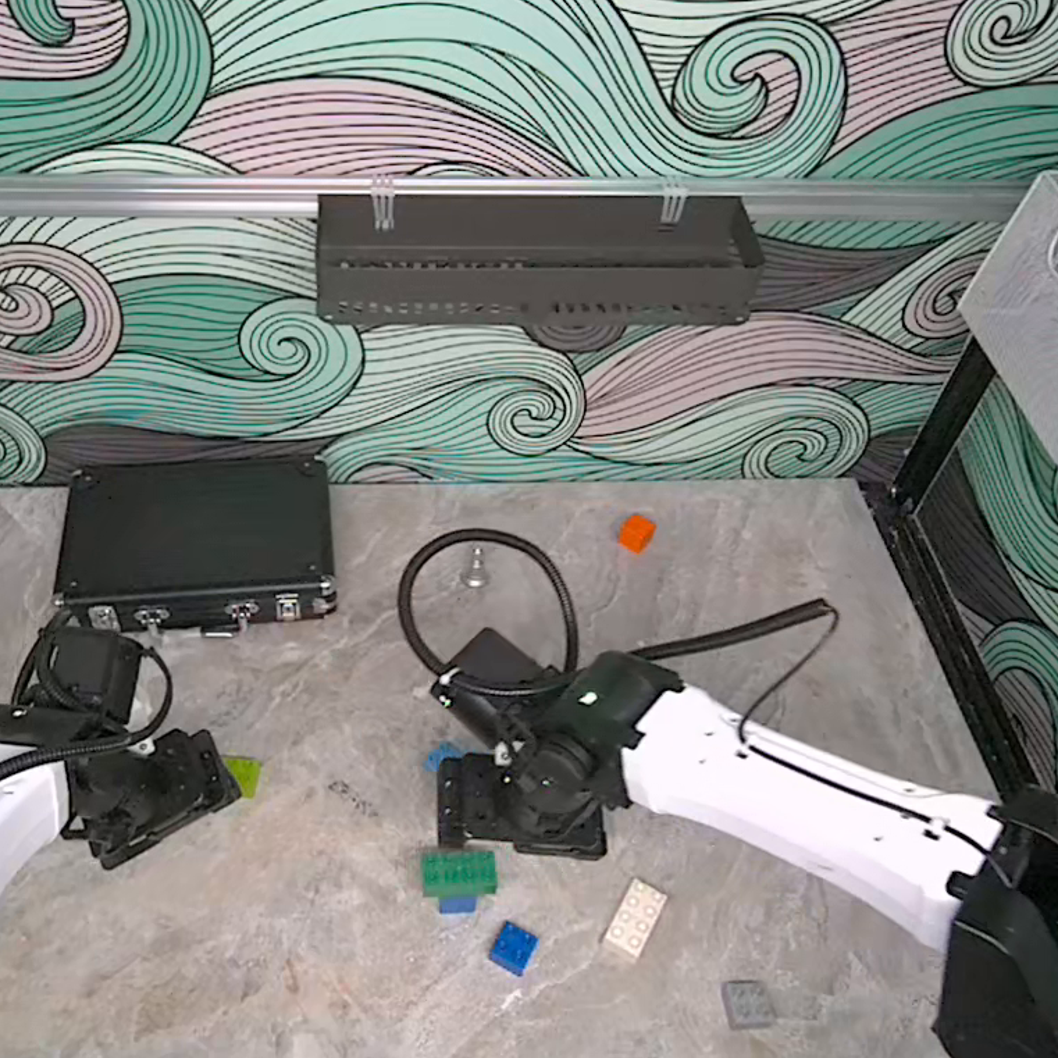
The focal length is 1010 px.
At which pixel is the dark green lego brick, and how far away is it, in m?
(444, 875), 0.866 m
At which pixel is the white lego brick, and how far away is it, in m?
(638, 908), 0.884 m
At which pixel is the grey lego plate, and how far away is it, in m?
(748, 1003), 0.831 m
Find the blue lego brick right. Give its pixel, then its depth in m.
(512, 947), 0.861 m
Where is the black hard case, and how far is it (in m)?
(266, 547), 1.105 m
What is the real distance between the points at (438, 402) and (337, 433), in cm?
12.6
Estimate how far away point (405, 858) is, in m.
0.932
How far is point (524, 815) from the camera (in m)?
0.707
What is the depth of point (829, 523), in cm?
121.2
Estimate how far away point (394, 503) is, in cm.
122.9
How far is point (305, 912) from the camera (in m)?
0.901
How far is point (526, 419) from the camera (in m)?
1.218
